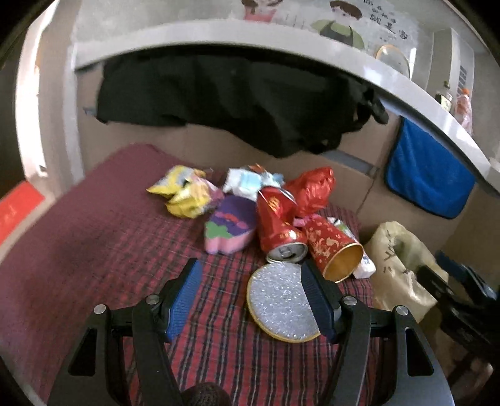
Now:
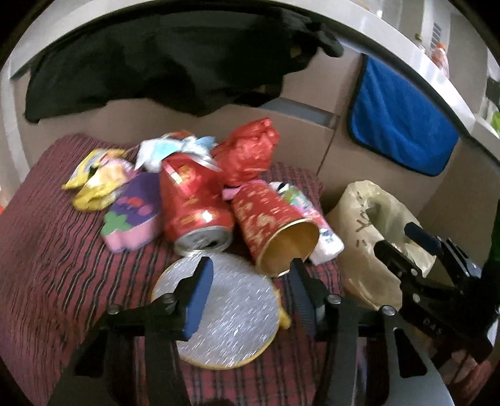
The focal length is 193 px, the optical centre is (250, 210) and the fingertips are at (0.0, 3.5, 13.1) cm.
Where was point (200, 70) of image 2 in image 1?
[284, 121]
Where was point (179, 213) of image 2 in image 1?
[275, 231]
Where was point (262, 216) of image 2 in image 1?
[329, 239]
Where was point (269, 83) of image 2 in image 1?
[331, 138]
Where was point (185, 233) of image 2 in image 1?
[278, 245]
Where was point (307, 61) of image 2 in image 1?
[361, 126]
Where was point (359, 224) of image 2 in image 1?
[386, 254]
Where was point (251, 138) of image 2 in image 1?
[317, 182]
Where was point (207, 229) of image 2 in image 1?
[293, 244]
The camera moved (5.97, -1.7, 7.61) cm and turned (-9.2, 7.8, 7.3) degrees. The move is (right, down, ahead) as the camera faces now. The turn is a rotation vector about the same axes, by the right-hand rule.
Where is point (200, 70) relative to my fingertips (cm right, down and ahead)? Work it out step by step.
Match in image 1: (284, 121)
Lens distortion: too large to triangulate
Depth ≈ 19.2 cm
Right of the camera ≈ -6.4 cm
Down from the camera ≈ -18.0 cm
From the fingertips = (right, down, depth) - fingertips = (-6.4, -18.0, 19.2) - (0.0, 3.5, 13.1) = (-6.4, -21.5, 6.1) cm
If I closed now, would that point be between the fingertips? no
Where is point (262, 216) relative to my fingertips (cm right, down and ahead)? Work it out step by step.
Match in image 1: (329, 239)
Lens distortion: too large to triangulate
Depth ≈ 16.5 cm
Right of the camera = (x - centre x) · depth / focal length = (262 - 250) · 16.5 / 193 = 1.0 cm
Down from the camera = (y - centre y) · depth / focal length = (216 - 210) · 16.5 / 193 = 0.5 cm
From the fingertips = (right, down, depth) - fingertips = (1.0, 0.5, 16.5) - (0.0, 3.5, 13.1) = (1.0, -3.0, 3.4) cm
If I closed now, would that point be between the fingertips? no
